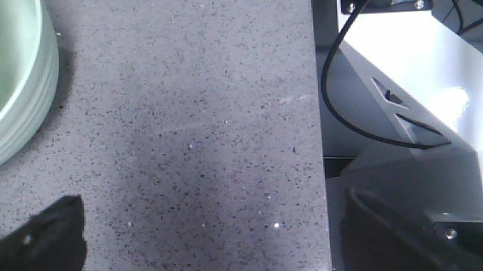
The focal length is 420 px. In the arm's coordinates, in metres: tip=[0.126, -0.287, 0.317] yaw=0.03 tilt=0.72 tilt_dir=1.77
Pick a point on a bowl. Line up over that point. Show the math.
Bowl: at (7, 33)
Where the gripper would land: (239, 263)
Gap right in the image ≈ -0.194 m
Gap up in the image ≈ 0.179 m
Image right, in the arm's axes = (cos(yaw), sin(yaw)) = (cos(0.03), sin(0.03)) = (1.000, 0.030)
Image up, in the arm's axes = (-sin(yaw), cos(yaw)) = (-0.030, 1.000)
Move = gap right × image right + gap up × image up = -0.194 × (1.000, 0.030) + 0.179 × (-0.030, 1.000) = (-0.199, 0.173) m
Goal = tip + move = (0.126, -0.287) + (-0.199, 0.173) = (-0.073, -0.114) m
Length of the move = √((-0.199)² + 0.173²) = 0.264 m
Lined up before moving (within 0.02 m)? 0.264 ≥ 0.02, so no
